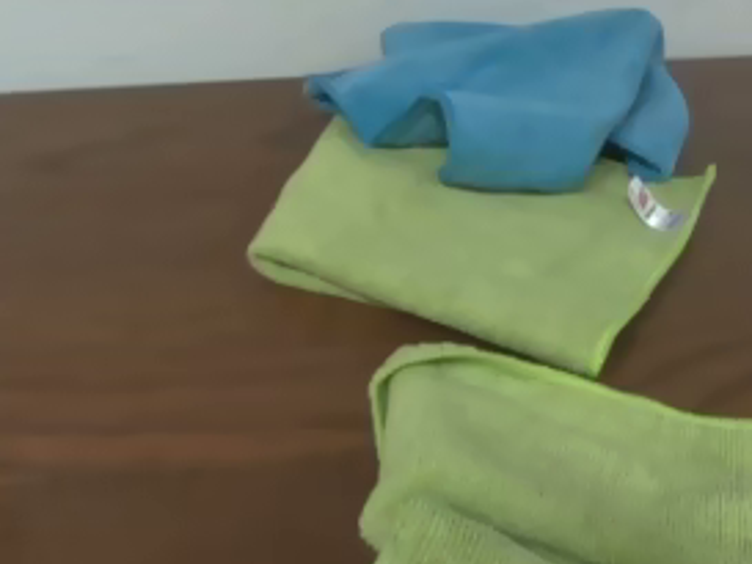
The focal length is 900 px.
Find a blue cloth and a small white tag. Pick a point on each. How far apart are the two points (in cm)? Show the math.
Blue cloth: at (516, 94), depth ≈ 47.4 cm
Small white tag: at (654, 204), depth ≈ 45.3 cm
Difference in the image plane ≈ 8.9 cm
Depth difference = 47.4 − 45.3 = 2.1 cm
Distance = √(difference in the image plane² + depth difference²) = √(8.9² + 2.1²) = 9.1 cm
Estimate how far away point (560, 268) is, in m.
0.402
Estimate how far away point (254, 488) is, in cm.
31.7
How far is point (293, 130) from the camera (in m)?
0.548
